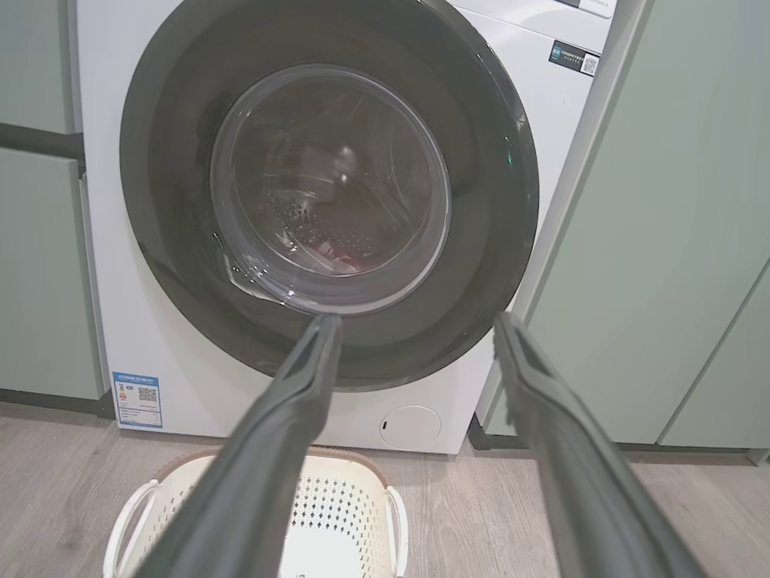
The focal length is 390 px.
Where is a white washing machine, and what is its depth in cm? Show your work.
Position in the image: (322, 175)
Opposite edges: (91, 226), (538, 226)
Apparent size = 538 - 91 = 447 px
Actual size: about 56.5 cm
Distance from the camera = focal length * actual size / apparent size = 390 * 56.5 / 447 = 49.3 cm
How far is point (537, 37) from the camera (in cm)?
46.5
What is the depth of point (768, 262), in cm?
67.5
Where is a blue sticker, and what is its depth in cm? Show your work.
Position in the image: (136, 388)
Opposite edges: (116, 402), (159, 398)
Apparent size = sqrt((159 - 116)^2 + (402 - 398)^2) = 43 px
Actual size: about 7.2 cm
Distance from the camera = focal length * actual size / apparent size = 390 * 7.2 / 43 = 65.3 cm
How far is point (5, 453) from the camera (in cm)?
59.1
